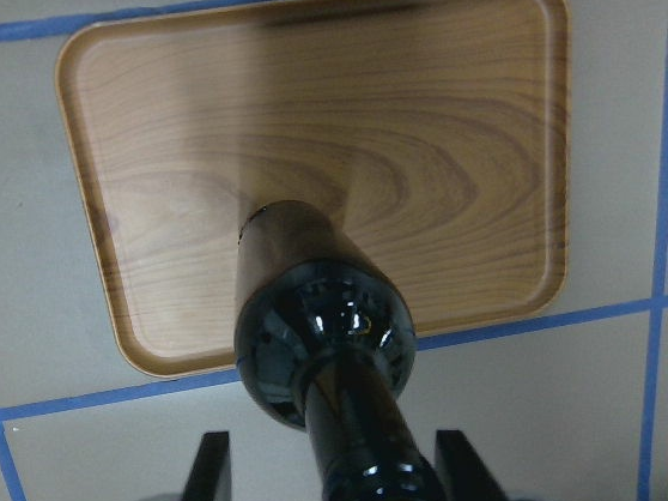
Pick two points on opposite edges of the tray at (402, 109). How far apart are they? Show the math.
Real size ≈ 31.5 cm
Opposite edges: (85, 207), (566, 145)
Size in pixels = √((566 − 85)² + (207 − 145)²) = 485 px
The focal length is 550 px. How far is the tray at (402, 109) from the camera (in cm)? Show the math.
Distance = focal length × real size ÷ size in pixels = 550 × 31.5 ÷ 485 = 35.7 cm
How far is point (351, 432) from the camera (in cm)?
15.1
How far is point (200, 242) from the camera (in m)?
0.360
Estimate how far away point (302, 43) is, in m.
0.333
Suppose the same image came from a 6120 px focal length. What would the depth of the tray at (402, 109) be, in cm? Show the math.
Distance = focal length × real size ÷ size in pixels = 6120 × 31.5 ÷ 485 = 397.5 cm
